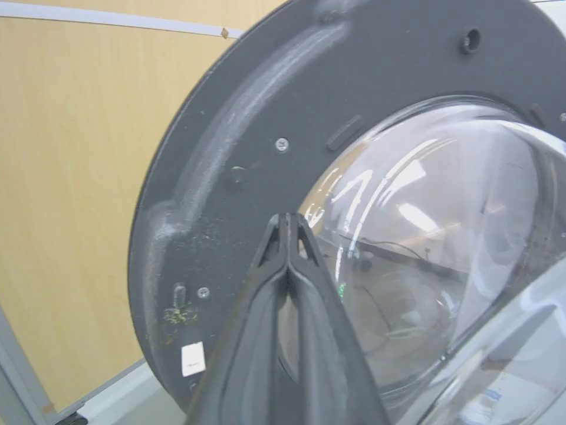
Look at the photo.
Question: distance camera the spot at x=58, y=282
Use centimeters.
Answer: 48.9 centimeters

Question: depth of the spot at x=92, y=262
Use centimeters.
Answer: 53.1 centimeters

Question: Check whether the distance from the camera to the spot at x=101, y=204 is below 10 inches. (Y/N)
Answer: N

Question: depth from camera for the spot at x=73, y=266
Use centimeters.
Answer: 50.3 centimeters

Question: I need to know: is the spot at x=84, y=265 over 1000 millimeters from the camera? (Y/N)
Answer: N

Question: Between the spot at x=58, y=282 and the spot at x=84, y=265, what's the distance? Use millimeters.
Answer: 46 millimeters

